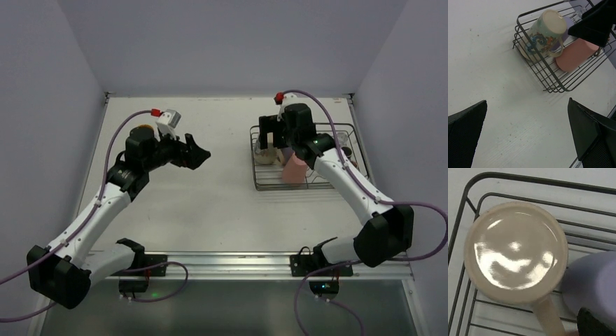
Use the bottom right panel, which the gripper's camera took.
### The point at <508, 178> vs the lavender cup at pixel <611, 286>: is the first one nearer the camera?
no

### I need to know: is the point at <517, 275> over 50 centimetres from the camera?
no

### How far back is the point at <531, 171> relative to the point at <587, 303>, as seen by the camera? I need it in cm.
13.7 centimetres

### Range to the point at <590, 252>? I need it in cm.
35.7 centimetres

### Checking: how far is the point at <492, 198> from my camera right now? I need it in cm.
36.3 centimetres

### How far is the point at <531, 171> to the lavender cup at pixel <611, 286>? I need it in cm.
21.1 centimetres

